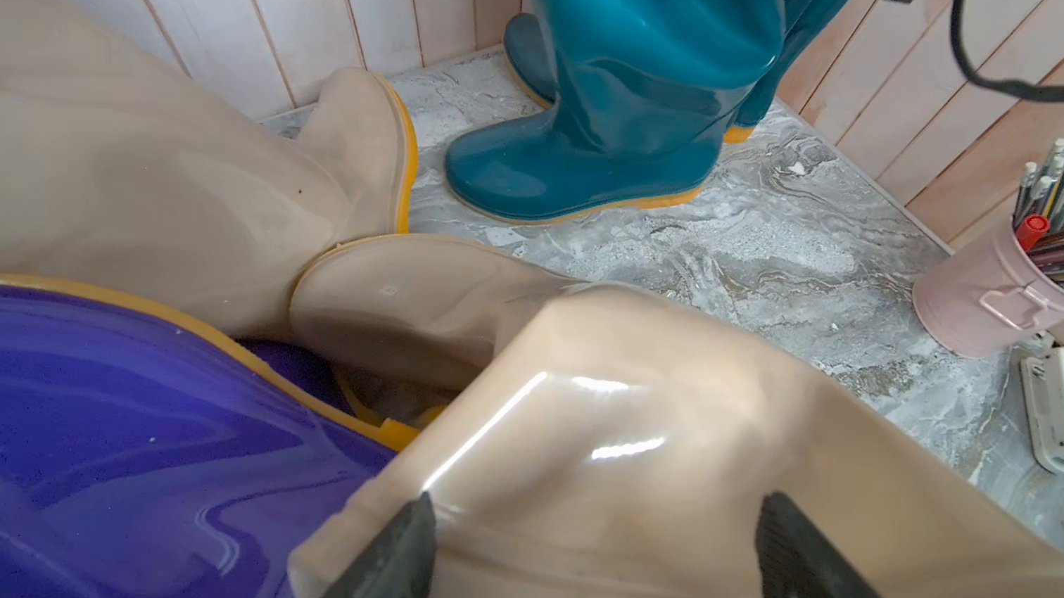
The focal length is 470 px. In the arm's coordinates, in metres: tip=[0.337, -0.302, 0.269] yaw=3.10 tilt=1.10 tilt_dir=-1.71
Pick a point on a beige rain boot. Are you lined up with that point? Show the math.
Beige rain boot: pixel (108, 178)
Going straight down, the gripper lands at: (523, 577)
Offset right in the image ~ -0.191 m
Offset up in the image ~ 0.121 m
Image right, in the arm's axes = (cos(yaw), sin(yaw)) = (cos(3.10), sin(3.10)) = (-0.999, 0.042)
Image up, in the arm's axes = (-sin(yaw), cos(yaw)) = (-0.042, -0.999)
Move = offset right * image right + offset up * image up = -0.191 * (-0.999, 0.042) + 0.121 * (-0.042, -0.999) = (0.186, -0.129) m
Goal = tip + move = (0.337, -0.302) + (0.186, -0.129) = (0.523, -0.431) m
Distance to move = sqrt(0.186**2 + (-0.129)**2) = 0.226 m
Lined up (within 0.02 m)? 0.226 >= 0.02, so no
